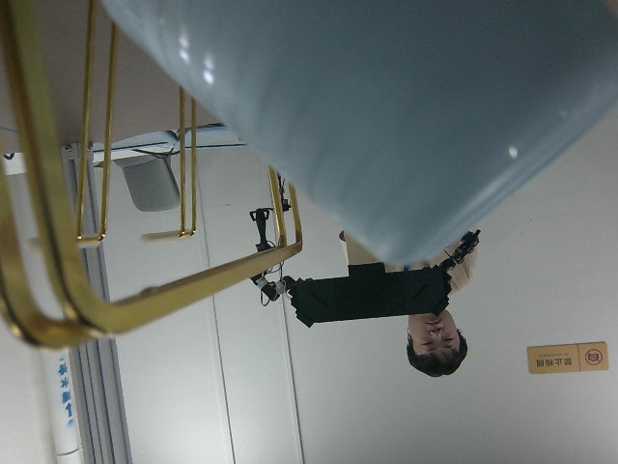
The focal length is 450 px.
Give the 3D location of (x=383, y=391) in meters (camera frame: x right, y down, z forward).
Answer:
(0.422, 0.891, 2.525)

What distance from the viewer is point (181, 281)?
113 mm

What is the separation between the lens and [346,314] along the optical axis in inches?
48.31

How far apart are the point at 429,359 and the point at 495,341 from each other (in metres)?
1.05

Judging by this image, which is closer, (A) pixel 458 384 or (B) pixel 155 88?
(B) pixel 155 88

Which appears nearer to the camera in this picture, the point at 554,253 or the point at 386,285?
the point at 386,285

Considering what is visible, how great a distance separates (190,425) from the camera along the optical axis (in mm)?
2700

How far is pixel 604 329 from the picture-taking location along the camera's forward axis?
233.4cm

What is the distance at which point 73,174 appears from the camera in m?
0.65

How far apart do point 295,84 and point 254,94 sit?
0.044 feet

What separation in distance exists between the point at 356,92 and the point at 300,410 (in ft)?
8.91

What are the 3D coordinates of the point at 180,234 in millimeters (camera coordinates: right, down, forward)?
(-76, 0, 265)

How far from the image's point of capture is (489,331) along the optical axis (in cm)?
241.9

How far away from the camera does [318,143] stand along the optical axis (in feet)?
0.37

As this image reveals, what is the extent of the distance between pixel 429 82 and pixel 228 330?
266.9cm

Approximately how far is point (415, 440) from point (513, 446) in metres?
0.52

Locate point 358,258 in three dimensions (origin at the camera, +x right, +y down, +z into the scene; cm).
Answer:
(13.7, 6.8, 123.4)

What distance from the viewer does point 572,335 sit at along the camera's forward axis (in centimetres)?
235.8

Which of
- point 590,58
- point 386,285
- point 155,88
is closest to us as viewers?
point 590,58

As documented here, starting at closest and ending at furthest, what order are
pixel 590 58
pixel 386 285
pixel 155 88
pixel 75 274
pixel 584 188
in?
pixel 75 274, pixel 590 58, pixel 155 88, pixel 386 285, pixel 584 188

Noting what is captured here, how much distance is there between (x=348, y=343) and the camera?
2.55 metres

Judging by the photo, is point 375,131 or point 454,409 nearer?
point 375,131

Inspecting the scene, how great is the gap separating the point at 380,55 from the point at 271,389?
270.9cm
